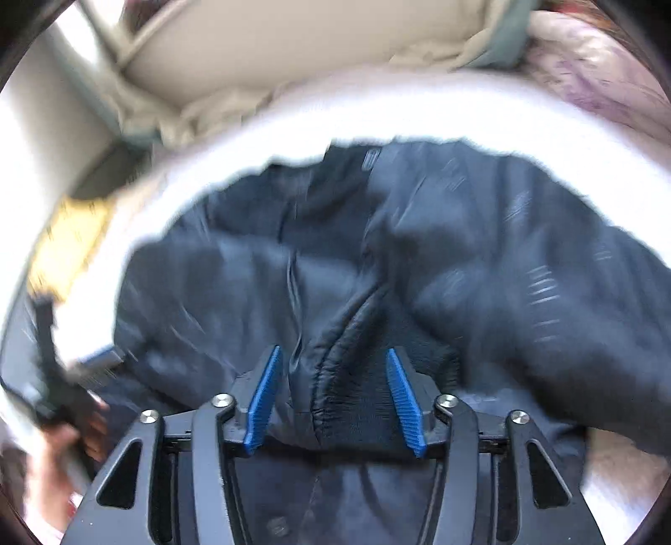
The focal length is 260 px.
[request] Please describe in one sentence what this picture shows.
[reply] A gripper with blue-padded fingers is positioned over a dark jacket spread on a white surface, with a hand and another dark device visible at the left.
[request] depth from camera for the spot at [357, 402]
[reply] 13.6 centimetres
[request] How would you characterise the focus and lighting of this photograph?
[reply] The scene is brightly lit, with the foreground fairly sharp and the background blurred.
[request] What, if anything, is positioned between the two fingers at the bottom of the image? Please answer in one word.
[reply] Jacket
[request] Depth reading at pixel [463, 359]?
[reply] 12.8 centimetres
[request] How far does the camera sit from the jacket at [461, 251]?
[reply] 15.3 centimetres
